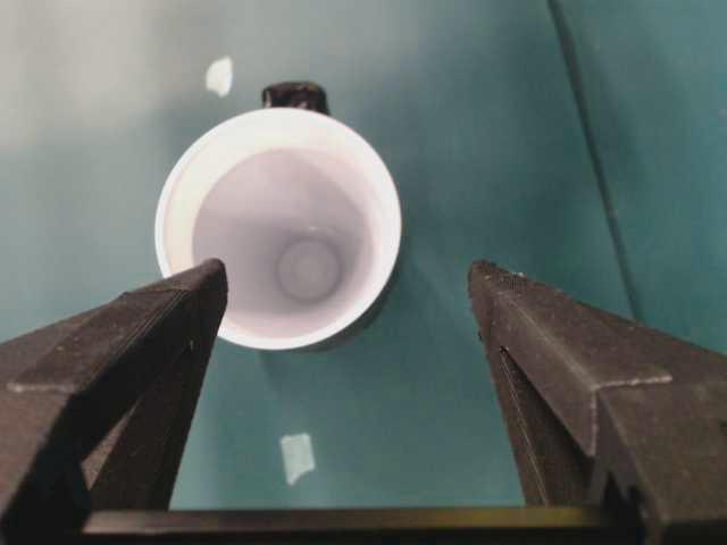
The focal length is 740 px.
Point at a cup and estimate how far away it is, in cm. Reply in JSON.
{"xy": [278, 226], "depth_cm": 30.2}
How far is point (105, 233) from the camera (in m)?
0.332
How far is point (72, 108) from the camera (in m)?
0.343
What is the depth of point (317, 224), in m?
0.310
